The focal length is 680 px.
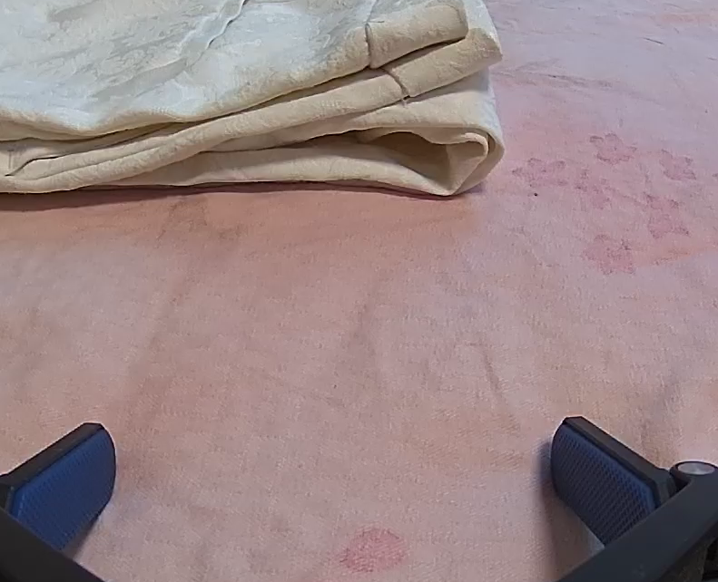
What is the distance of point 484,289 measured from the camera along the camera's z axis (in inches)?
7.62

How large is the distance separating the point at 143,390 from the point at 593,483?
10.7 centimetres

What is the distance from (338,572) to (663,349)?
107mm

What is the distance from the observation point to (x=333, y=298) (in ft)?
0.62

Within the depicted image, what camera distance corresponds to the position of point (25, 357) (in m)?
0.17

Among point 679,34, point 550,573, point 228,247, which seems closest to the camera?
point 550,573

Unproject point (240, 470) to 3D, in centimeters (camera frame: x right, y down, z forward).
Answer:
(-2.6, 4.0, 14.6)

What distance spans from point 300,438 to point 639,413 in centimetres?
8.3

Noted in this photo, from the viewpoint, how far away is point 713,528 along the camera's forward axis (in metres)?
0.07

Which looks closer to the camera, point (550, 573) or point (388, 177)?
point (550, 573)

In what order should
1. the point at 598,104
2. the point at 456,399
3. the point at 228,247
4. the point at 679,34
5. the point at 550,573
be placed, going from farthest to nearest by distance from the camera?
the point at 679,34, the point at 598,104, the point at 228,247, the point at 456,399, the point at 550,573

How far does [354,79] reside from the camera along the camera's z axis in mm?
219

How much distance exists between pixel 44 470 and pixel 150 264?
10.2 centimetres

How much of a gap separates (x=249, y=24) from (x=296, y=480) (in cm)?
20.4

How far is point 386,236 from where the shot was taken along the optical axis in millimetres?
212

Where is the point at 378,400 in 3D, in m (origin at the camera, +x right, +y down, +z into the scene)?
(0.005, 0.026, 0.162)

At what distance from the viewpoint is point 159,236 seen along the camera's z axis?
0.687 ft

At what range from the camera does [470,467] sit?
147mm

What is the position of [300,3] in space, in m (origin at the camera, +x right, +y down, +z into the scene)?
(-0.026, -0.129, 0.285)

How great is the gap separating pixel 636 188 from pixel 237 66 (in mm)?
155

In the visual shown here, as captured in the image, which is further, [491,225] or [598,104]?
[598,104]

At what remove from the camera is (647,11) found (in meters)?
0.41

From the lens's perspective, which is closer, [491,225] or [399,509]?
[399,509]
